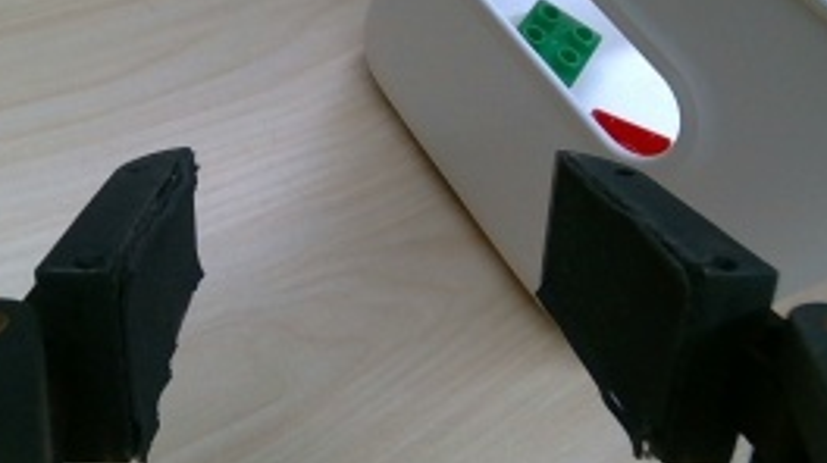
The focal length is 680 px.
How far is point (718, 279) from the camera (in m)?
0.068
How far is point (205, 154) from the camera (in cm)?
25.3
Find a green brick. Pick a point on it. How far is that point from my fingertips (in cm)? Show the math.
Where the fingertips would meet: at (373, 214), depth ≈ 11.4 cm
Green brick: at (562, 39), depth ≈ 29.0 cm
Forward = object depth - fingertip depth = 29.0 - 11.4 = 17.6 cm
Right of the fingertips ≈ 9.6 cm
Down from the fingertips ≈ -6.3 cm
Straight-line distance = √(forward² + right² + down²) = √(17.6² + 9.6² + (-6.3)²) = 21.0 cm
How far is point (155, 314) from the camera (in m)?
0.082
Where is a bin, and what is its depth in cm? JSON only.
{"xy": [781, 107], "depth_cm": 13.3}
